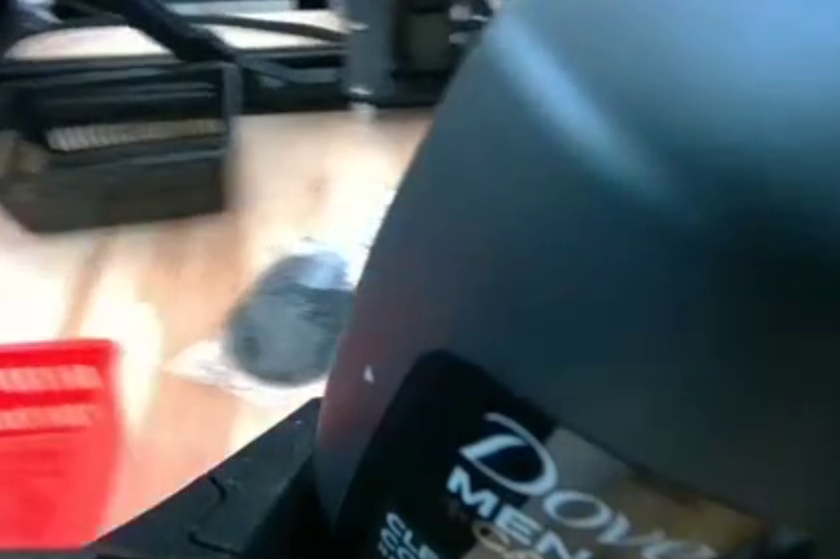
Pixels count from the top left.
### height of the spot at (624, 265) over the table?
Around 9.6 inches.

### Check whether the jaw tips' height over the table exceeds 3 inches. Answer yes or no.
Yes.

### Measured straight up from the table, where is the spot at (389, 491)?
Around 8.4 inches.

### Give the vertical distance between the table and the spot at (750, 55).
Around 10.0 inches.

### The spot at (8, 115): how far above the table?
Around 1.7 inches.

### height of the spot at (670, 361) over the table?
Around 9.4 inches.

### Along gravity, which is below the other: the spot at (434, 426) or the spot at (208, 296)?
The spot at (208, 296).

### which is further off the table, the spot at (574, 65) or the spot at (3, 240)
The spot at (574, 65).

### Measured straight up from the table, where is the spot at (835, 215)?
Around 9.8 inches.

